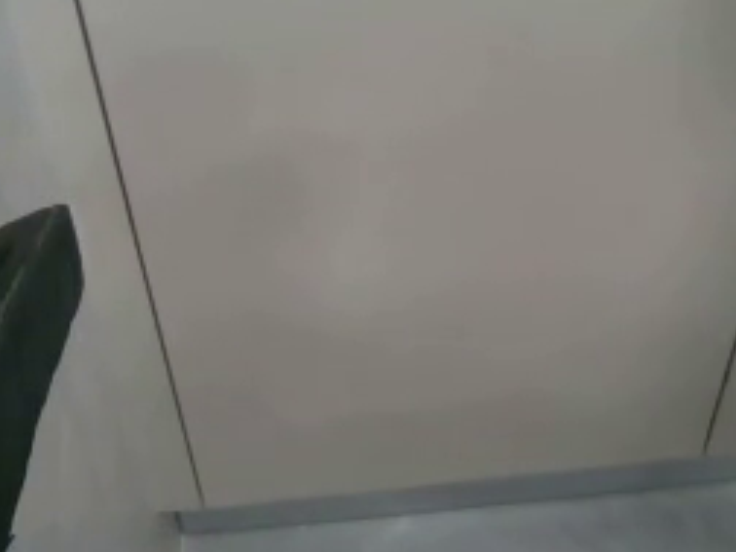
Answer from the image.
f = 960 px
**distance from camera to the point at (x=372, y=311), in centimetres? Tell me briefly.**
Depth: 64.5 cm.

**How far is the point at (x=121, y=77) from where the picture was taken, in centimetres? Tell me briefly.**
It's about 50.7 cm away.

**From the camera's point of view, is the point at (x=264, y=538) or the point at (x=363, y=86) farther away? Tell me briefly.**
That's the point at (x=264, y=538).

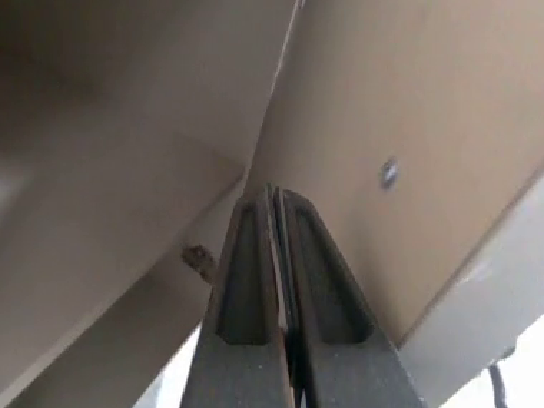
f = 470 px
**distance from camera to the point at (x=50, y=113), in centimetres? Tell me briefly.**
Depth: 51.6 cm.

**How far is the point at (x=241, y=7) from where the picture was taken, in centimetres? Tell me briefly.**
It's about 44.0 cm away.

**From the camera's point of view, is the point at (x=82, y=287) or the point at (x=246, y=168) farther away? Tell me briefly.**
That's the point at (x=246, y=168).

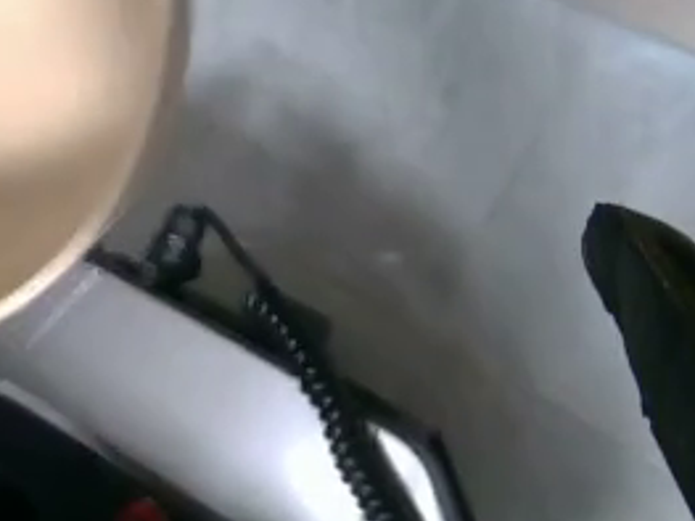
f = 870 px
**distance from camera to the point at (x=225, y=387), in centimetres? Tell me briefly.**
Depth: 46.5 cm.

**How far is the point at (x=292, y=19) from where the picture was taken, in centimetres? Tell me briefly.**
It's about 69.3 cm away.

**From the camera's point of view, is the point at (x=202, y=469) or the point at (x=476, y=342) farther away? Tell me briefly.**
That's the point at (x=476, y=342).

